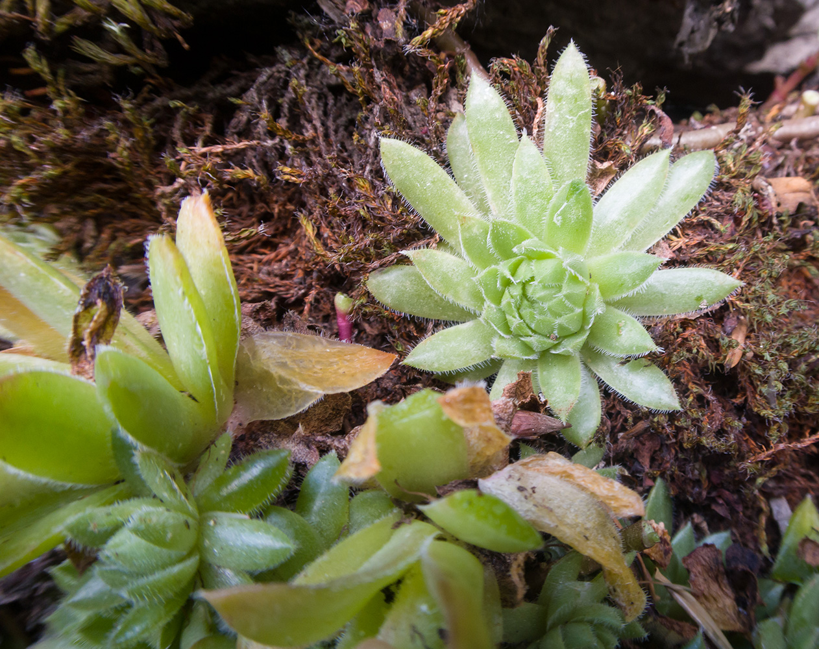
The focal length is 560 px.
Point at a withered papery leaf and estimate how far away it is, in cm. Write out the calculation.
Position in the image: (570, 520)
Edge pixels: (513, 464), (644, 593)
Apparent span = √((644 − 513)² + (593 − 464)²) = 184 px
Real span ≈ 1.6 cm
Depth = focal length × real span / apparent span = 560 × 1.6 / 184 = 4.9 cm
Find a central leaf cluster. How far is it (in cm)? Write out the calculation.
Position in the image: (542, 306)
Edge pixels: (493, 327), (594, 284)
Apparent span = √((594 − 493)² + (327 − 284)²) = 110 px
Real span ≈ 1.2 cm
Depth = focal length × real span / apparent span = 560 × 1.2 / 110 = 6.1 cm
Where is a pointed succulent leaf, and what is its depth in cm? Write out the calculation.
Position in the image: (210, 275)
Edge pixels: (191, 196), (232, 383)
Apparent span = √((232 − 191)² + (383 − 196)²) = 191 px
Real span ≈ 1.9 cm
Depth = focal length × real span / apparent span = 560 × 1.9 / 191 = 5.6 cm
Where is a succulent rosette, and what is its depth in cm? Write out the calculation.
Position in the image: (544, 253)
Edge pixels: (450, 128), (662, 407)
Apparent span = √((662 − 450)² + (407 − 128)²) = 350 px
Real span ≈ 3.9 cm
Depth = focal length × real span / apparent span = 560 × 3.9 / 350 = 6.2 cm
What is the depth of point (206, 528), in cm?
4.8
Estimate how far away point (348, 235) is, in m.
0.069
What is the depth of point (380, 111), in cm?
7.0
